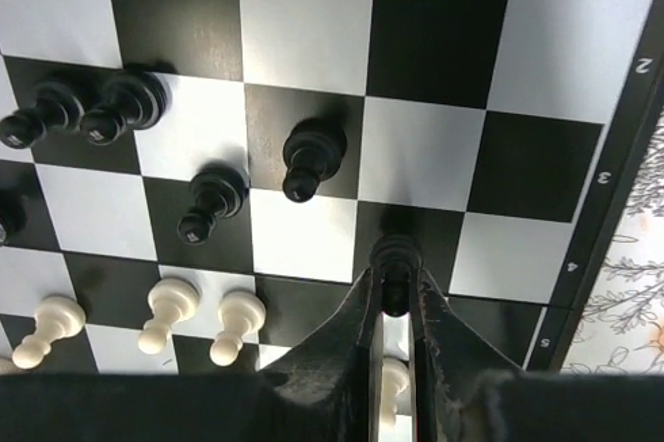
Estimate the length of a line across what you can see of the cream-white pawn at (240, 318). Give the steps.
Real size ≈ 2.4 cm
Edge pixels: (231, 363), (246, 292)
Apparent size = √((246 - 231)² + (363 - 292)²) = 73 px
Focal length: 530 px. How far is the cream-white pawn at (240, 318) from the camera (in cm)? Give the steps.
Distance from the camera = focal length · real size / apparent size = 530 · 2.4 / 73 = 17.4 cm
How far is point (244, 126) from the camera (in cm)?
14.3
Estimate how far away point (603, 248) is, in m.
0.160
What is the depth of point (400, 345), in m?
0.186
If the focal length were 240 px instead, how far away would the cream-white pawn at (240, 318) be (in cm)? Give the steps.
Distance from the camera = focal length · real size / apparent size = 240 · 2.4 / 73 = 7.9 cm
